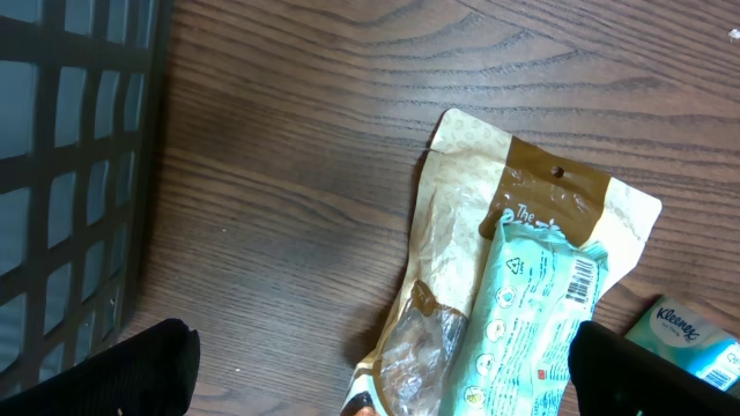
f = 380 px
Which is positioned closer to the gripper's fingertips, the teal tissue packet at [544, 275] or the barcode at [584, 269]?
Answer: the teal tissue packet
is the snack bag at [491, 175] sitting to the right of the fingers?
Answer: yes
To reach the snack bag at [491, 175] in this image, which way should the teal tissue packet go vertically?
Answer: up
